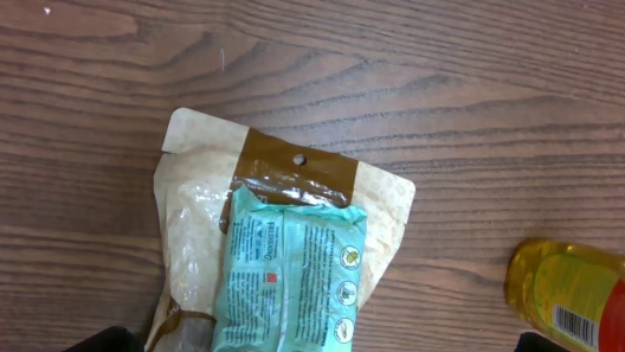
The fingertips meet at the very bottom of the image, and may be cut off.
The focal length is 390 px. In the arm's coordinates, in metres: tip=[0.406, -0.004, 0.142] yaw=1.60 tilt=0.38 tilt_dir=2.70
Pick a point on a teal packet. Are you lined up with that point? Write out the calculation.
Teal packet: pixel (292, 256)
Spot straight below the gripper: (283, 254)
Error right in the picture ≈ 0.004 m
Error up in the picture ≈ -0.001 m
Picture right, in the arm's axes = (cos(yaw), sin(yaw)) = (cos(1.60), sin(1.60)) = (-0.029, 1.000)
Picture up, in the arm's axes = (-sin(yaw), cos(yaw)) = (-1.000, -0.029)
Move = error right × picture right + error up × picture up = 0.004 × (-0.029, 1.000) + (-0.001) × (-1.000, -0.029) = (0.001, 0.004) m
Target = tip + move = (0.406, -0.004) + (0.001, 0.004) = (0.407, 0.000) m
Distance to move = √(0.001² + 0.004²) = 0.004 m
Lined up (within 0.02 m)? 0.004 < 0.02, so yes
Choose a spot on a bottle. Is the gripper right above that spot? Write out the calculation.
Bottle: pixel (582, 290)
Spot straight below the gripper: (283, 254)
Error right in the picture ≈ 0.172 m
Error up in the picture ≈ -0.024 m
Picture right, in the arm's axes = (cos(yaw), sin(yaw)) = (cos(1.60), sin(1.60)) = (-0.029, 1.000)
Picture up, in the arm's axes = (-sin(yaw), cos(yaw)) = (-1.000, -0.029)
Move = error right × picture right + error up × picture up = 0.172 × (-0.029, 1.000) + (-0.024) × (-1.000, -0.029) = (0.019, 0.173) m
Target = tip + move = (0.406, -0.004) + (0.019, 0.173) = (0.425, 0.169) m
Distance to move = √(0.019² + 0.173²) = 0.174 m
Lined up (within 0.02 m)? 0.174 ≥ 0.02, so no
